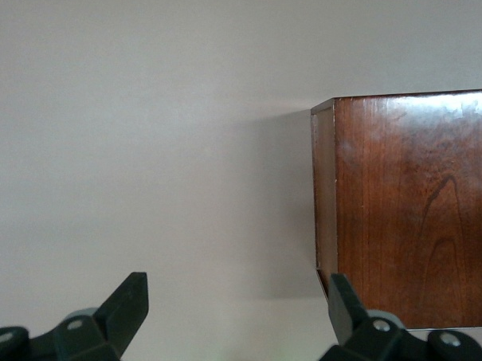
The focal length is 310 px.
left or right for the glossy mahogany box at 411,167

Right.

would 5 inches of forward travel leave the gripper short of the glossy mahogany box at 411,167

Yep.

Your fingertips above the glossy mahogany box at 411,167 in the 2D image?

Nope.

